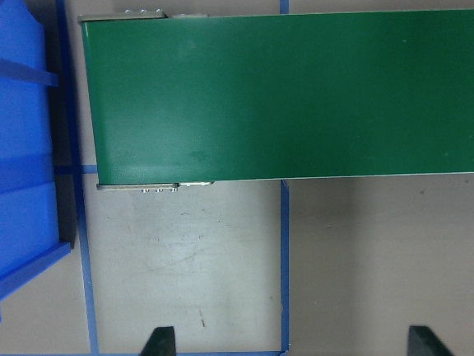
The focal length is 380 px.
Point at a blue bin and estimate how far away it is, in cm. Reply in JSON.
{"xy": [30, 245], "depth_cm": 38.8}
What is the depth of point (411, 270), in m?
0.466
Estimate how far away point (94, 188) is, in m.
0.444
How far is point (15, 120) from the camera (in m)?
0.358
